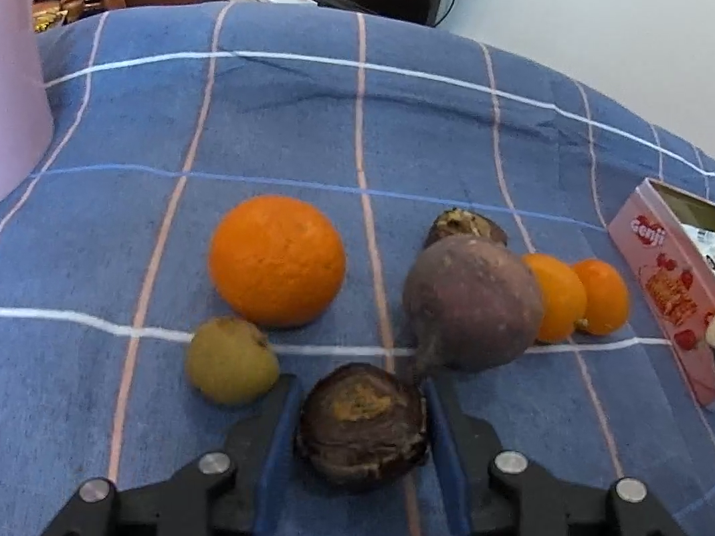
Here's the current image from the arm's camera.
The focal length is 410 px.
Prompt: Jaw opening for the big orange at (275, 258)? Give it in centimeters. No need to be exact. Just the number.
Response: 4

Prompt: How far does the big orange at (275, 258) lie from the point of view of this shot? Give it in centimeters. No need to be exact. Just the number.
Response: 12

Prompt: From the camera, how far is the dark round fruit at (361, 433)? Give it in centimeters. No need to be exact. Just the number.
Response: 10

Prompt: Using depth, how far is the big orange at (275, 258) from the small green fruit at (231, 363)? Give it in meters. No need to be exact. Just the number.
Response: 0.03

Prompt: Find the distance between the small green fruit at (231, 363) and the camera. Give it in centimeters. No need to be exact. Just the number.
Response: 11

